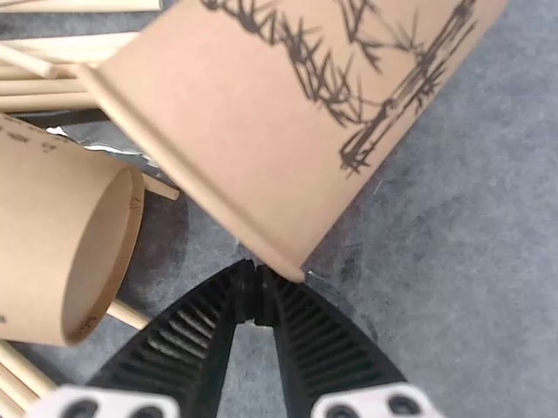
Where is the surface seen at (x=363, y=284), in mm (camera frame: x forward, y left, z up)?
(131, -29, -26)

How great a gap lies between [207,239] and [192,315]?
0.040m

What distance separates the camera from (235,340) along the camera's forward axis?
5.26 inches

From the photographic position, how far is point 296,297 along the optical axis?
11.0 centimetres

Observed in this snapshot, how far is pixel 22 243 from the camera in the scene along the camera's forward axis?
8.6 centimetres

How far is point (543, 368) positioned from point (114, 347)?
14.0 centimetres

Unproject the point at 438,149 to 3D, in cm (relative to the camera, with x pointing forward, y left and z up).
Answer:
(13.2, -5.5, 1.8)

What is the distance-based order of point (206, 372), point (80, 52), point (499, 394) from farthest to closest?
point (80, 52) → point (499, 394) → point (206, 372)

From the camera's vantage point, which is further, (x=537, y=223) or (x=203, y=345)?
(x=537, y=223)

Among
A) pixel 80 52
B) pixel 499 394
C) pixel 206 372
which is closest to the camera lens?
pixel 206 372

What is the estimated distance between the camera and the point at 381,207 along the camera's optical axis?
133 mm

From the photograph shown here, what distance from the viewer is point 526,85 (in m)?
0.131

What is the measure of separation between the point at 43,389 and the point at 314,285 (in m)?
0.099

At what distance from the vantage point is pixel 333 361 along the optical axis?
89 mm

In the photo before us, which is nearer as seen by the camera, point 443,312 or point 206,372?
point 206,372

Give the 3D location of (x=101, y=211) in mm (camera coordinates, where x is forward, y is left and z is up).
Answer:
(101, 44, -2)

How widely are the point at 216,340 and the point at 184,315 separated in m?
0.011

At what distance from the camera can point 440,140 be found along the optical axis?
0.132 metres

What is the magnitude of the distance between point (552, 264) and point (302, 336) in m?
0.086

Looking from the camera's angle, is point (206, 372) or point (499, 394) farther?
point (499, 394)

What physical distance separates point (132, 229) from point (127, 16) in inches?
3.22

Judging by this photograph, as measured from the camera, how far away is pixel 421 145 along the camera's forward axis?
13.3 cm

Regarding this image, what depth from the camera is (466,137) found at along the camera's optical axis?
132 millimetres
